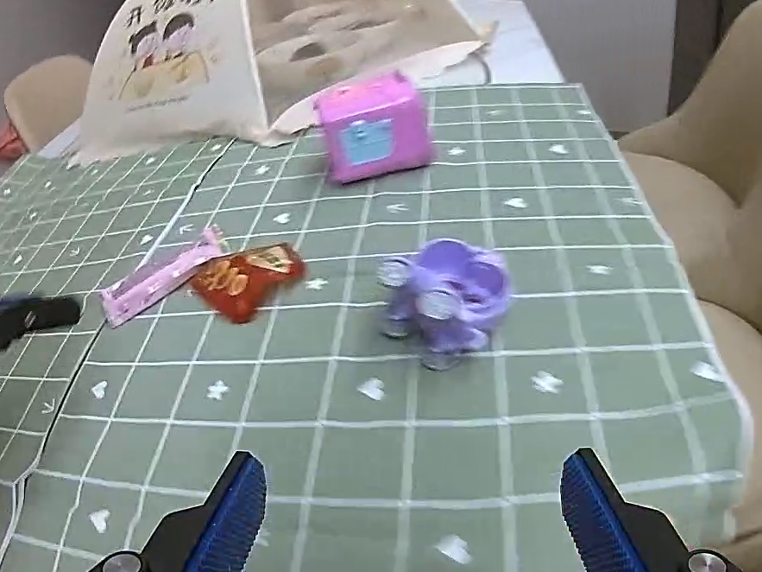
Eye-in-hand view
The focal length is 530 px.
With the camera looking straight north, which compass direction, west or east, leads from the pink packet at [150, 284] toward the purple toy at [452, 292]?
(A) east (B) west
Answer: (A)
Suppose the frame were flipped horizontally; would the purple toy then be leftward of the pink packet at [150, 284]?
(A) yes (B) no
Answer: (A)
